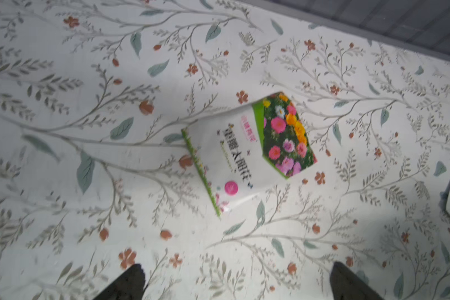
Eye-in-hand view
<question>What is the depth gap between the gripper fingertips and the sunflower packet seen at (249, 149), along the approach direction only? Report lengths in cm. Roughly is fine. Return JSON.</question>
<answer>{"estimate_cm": 15}</answer>
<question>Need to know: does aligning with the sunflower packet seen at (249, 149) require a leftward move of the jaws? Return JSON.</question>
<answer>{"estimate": false}</answer>
